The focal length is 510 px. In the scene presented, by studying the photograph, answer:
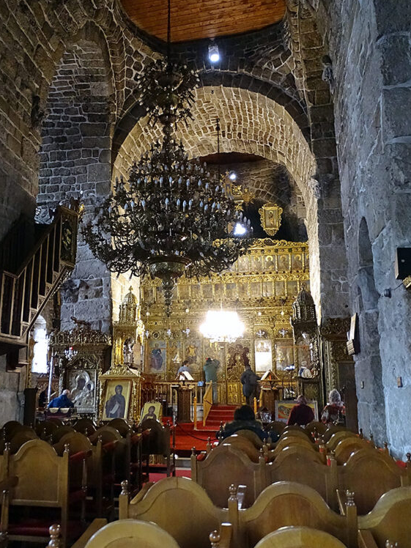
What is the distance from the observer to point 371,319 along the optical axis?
5.74 meters

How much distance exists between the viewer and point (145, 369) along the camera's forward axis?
17.1m

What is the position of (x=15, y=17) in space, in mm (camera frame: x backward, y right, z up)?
(-7015, -2715, 3676)

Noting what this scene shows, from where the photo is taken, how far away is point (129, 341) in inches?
496

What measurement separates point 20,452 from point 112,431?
6.35ft

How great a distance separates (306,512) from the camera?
7.84 feet

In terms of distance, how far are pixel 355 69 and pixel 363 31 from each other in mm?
558

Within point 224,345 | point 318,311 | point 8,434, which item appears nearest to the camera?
point 8,434

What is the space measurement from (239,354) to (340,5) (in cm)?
1260

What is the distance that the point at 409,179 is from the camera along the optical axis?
13.8ft

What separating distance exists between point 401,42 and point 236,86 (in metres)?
8.46

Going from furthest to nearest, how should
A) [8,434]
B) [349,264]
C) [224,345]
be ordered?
[224,345] → [349,264] → [8,434]

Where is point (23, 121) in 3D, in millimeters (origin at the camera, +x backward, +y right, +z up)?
(-7691, -2833, 2360)

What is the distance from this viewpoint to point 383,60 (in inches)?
173

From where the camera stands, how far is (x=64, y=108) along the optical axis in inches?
469

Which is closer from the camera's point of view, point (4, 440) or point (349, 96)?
point (4, 440)

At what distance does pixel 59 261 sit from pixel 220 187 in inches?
109

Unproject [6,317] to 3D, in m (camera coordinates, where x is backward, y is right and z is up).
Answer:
(-6.10, -2.41, -0.53)

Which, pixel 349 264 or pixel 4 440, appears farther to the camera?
pixel 349 264

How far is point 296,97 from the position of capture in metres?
11.9

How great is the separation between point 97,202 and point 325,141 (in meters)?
5.37

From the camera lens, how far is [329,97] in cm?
1081
